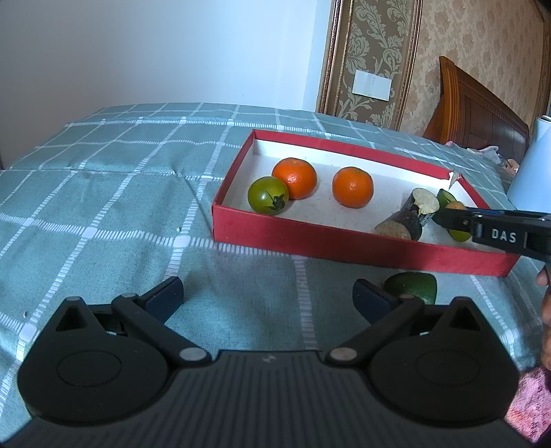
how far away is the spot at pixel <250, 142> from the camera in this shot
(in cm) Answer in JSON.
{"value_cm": 31.2}
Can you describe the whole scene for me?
A bed with a teal checked cover has a red-sided tray on it, with orange and green fruit-like items and a few darker objects inside. A dark green round object sits on the cover outside the tray, near a black gripper in the foreground. Behind the bed are a pale wall, patterned wallpaper or curtain, and a curved wooden headboard.
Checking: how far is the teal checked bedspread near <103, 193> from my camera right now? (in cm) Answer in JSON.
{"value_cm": 23.2}
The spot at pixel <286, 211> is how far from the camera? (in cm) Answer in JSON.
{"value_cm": 23.9}
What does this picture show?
A black gripper reaches over a checked bedspread toward a red and white tray holding several small round objects, while a hand holds a gray device at the right.
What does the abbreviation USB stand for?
Universal Serial Bus
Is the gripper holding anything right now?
No, the black gripper's jaws look empty.
